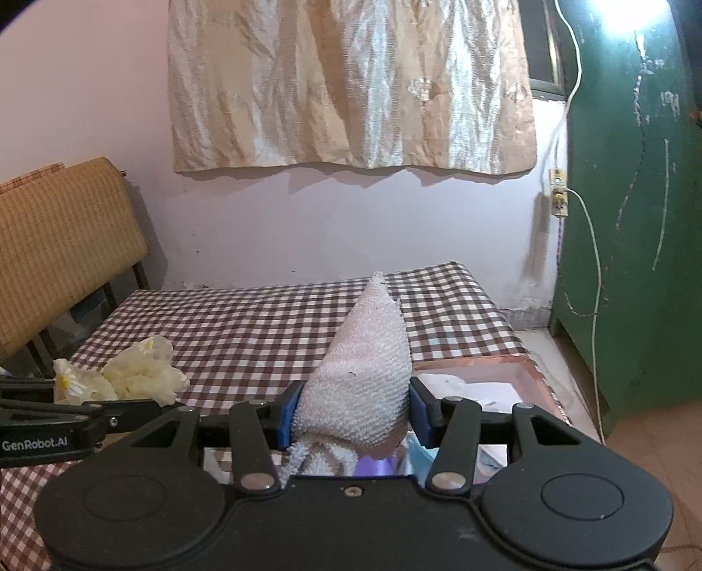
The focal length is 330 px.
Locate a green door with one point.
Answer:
[636, 220]

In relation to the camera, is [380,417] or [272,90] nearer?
[380,417]

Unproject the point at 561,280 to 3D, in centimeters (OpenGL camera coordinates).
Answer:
(76.5, 9.0, -103.0)

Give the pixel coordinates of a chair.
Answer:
(66,237)

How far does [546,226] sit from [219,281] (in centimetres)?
129.6

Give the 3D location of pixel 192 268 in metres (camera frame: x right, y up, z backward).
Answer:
(-0.681, 0.155, -1.241)

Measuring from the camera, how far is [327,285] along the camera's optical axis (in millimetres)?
688

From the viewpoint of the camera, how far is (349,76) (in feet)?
2.686

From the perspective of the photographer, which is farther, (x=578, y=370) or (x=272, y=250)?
(x=272, y=250)

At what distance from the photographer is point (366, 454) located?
104mm

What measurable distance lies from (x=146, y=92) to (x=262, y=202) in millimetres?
702

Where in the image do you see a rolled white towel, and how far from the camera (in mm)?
(364, 374), 112 mm

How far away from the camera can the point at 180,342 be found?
1.756ft

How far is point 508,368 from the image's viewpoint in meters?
0.400

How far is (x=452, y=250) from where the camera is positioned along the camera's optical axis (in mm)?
1113

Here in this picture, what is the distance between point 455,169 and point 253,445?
106.8 cm

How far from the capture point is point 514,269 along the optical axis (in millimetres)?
1119

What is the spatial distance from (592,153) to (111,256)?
1603 mm

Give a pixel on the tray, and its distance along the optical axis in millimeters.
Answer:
[531,374], 372 millimeters

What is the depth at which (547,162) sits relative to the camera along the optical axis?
914 millimetres

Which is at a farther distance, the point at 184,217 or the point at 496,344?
the point at 184,217
